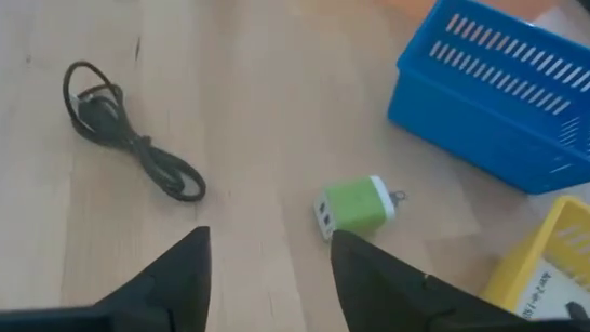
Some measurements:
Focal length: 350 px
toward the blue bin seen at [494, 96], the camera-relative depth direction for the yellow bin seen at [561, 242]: farther
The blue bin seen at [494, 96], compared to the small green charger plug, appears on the right side in the image.
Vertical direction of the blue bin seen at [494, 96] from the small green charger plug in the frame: up
